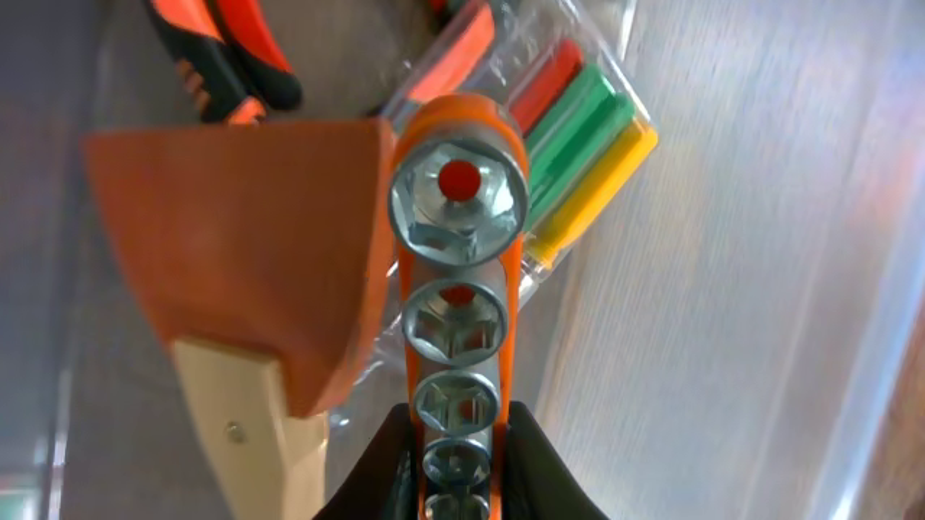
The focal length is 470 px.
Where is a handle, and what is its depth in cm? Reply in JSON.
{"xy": [194, 52], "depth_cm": 12.3}
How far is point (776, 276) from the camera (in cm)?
20.8
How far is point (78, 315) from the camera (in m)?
0.14
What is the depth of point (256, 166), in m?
0.11
